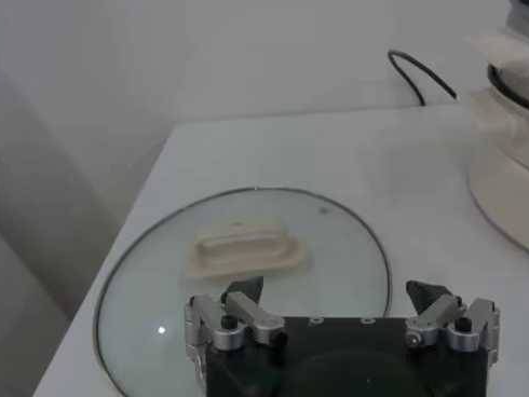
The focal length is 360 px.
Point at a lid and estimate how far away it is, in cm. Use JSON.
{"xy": [335, 286], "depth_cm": 34.8}
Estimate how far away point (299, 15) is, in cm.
55.4
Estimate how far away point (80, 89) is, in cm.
59.2
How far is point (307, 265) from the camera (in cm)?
36.7
